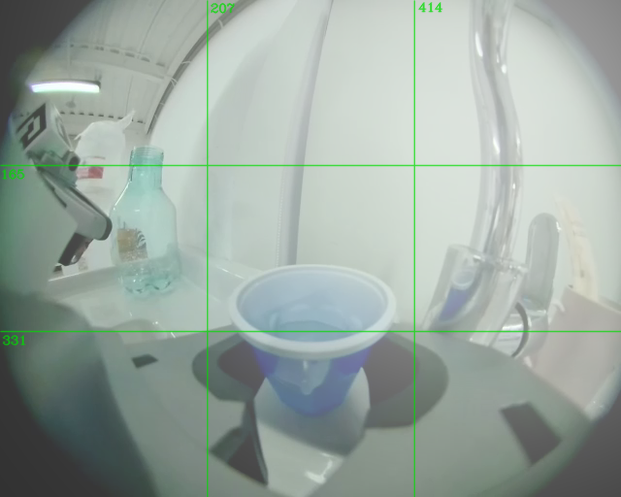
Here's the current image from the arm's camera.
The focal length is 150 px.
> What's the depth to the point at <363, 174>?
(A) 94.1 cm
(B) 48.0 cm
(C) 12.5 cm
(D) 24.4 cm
(D) 24.4 cm
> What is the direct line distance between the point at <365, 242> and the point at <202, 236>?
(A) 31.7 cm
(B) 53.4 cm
(A) 31.7 cm
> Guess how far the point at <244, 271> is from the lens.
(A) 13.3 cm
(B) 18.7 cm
(B) 18.7 cm
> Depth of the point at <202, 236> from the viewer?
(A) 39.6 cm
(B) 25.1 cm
(B) 25.1 cm
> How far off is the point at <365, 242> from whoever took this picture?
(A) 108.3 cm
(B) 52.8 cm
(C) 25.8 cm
(C) 25.8 cm
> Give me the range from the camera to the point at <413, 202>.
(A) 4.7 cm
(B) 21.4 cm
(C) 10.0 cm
(B) 21.4 cm
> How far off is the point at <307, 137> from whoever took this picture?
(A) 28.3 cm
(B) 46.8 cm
(A) 28.3 cm
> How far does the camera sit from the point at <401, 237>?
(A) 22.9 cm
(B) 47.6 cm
(A) 22.9 cm
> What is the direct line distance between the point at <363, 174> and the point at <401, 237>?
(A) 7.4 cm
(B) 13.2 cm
(B) 13.2 cm
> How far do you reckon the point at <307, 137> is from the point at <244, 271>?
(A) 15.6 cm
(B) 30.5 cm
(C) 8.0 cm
(B) 30.5 cm
